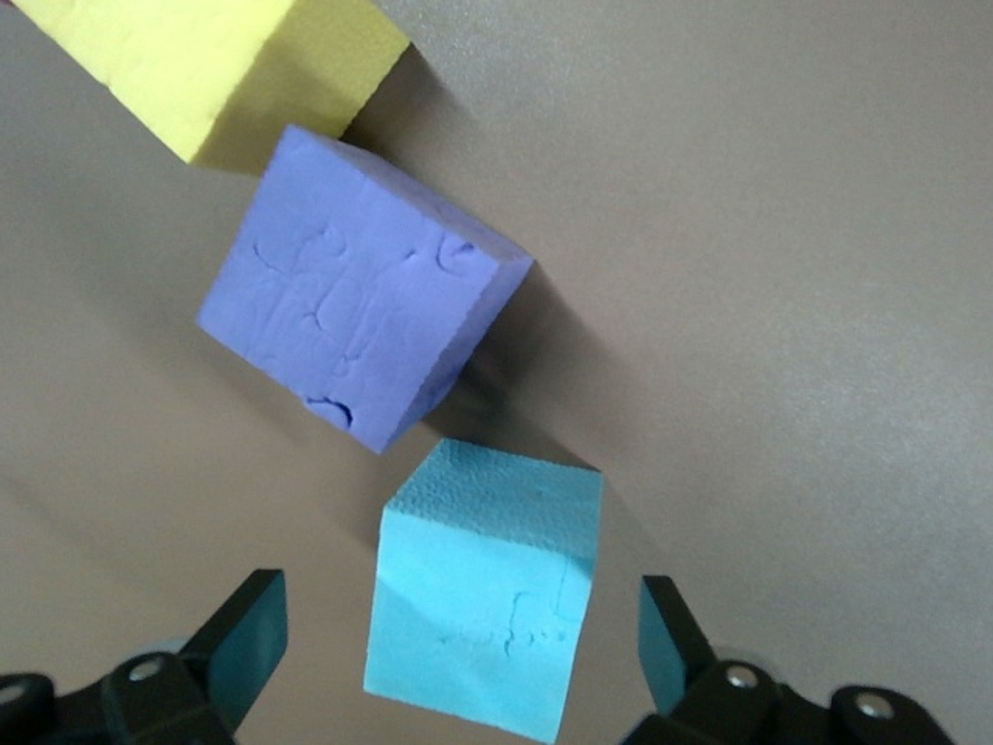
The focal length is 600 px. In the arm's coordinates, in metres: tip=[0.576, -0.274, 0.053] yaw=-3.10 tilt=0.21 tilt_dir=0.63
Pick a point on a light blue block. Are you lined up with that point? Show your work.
Light blue block: pixel (484, 607)
Going straight down, the gripper lands at: (464, 603)
Offset right in the picture ≈ 0.005 m
Offset up in the picture ≈ -0.001 m
Picture right, in the arm's axes = (cos(yaw), sin(yaw)) = (cos(-3.10), sin(-3.10)) = (-0.999, -0.042)
Picture up, in the arm's axes = (-sin(yaw), cos(yaw)) = (0.042, -0.999)
Move = offset right · picture right + offset up · picture up = 0.005 · (-0.999, -0.042) + (-0.001) · (0.042, -0.999) = (-0.005, 0.001) m
Goal = tip + move = (0.576, -0.274) + (-0.005, 0.001) = (0.571, -0.273) m
Length of the move = √((-0.005)² + 0.001²) = 0.005 m
Lined up (within 0.02 m)? 0.005 < 0.02, so yes
